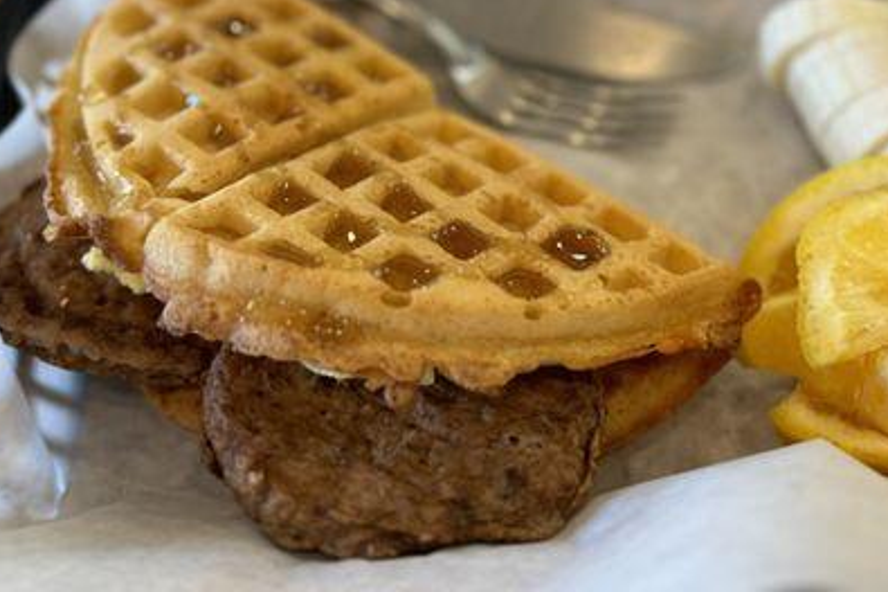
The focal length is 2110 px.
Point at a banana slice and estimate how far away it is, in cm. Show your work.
Location: (814, 25)
Opposite edges: (758, 50), (886, 3)
Size in the image = √((886 − 758)² + (50 − 3)²) = 136 px
Actual size ≈ 3.6 cm
Distance = focal length × actual size ÷ size in the image = 2110 × 3.6 ÷ 136 = 55.9 cm
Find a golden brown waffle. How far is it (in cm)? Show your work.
Location: (432, 264)
Opposite edges: (149, 246), (751, 296)
Size in the image = √((751 − 149)² + (296 − 246)²) = 604 px
Actual size ≈ 12.7 cm
Distance = focal length × actual size ÷ size in the image = 2110 × 12.7 ÷ 604 = 44.4 cm
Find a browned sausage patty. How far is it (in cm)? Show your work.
Location: (401, 458)
Opposite edges: (212, 449), (590, 467)
Size in the image = √((590 − 212)² + (467 − 449)²) = 378 px
Actual size ≈ 7.6 cm
Distance = focal length × actual size ÷ size in the image = 2110 × 7.6 ÷ 378 = 42.4 cm
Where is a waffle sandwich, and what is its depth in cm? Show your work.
Location: (354, 271)
Opposite edges: (57, 95), (637, 433)
Size in the image = √((637 − 57)² + (433 − 95)²) = 671 px
Actual size ≈ 14.1 cm
Distance = focal length × actual size ÷ size in the image = 2110 × 14.1 ÷ 671 = 44.3 cm
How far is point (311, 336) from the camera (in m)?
0.422
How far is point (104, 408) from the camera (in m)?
0.468
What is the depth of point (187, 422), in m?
0.452
